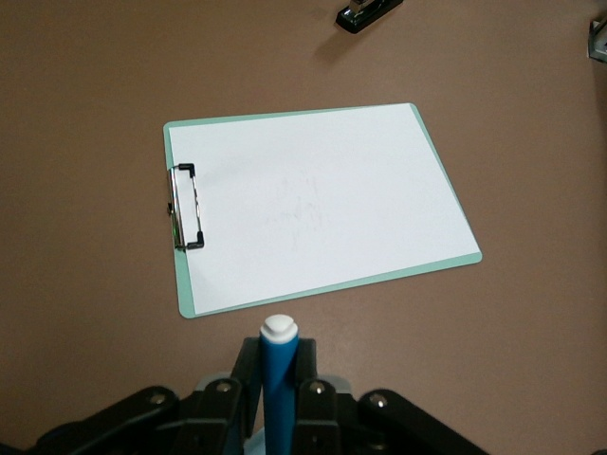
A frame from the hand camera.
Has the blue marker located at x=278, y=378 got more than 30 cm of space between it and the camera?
No
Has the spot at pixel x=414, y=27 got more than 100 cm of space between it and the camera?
No
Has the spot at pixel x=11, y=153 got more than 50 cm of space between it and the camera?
No
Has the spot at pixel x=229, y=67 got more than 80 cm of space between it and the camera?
No
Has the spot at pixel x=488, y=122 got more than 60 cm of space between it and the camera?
No
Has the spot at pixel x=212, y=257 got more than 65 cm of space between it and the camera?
No
